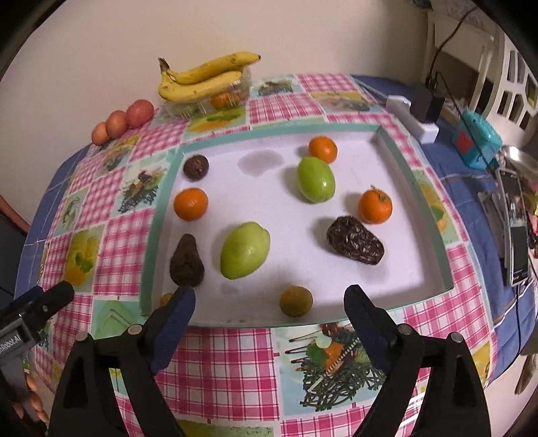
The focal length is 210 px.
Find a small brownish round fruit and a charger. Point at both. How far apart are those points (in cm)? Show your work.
Small brownish round fruit: at (295, 301), depth ≈ 15.5 cm
Charger: at (413, 110), depth ≈ 24.0 cm
Offset in the image plane ≈ 34.5 cm
Depth offset = 24.0 − 15.5 = 8.5 cm
Distance = √(offset in the image plane² + depth offset²) = √(34.5² + 8.5²) = 35.5 cm
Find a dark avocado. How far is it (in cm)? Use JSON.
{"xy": [187, 262], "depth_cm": 17.5}
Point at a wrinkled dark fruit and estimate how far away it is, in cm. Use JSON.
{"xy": [355, 240], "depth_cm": 16.0}
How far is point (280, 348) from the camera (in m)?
0.155
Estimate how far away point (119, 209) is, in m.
0.267
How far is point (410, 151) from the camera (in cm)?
23.9
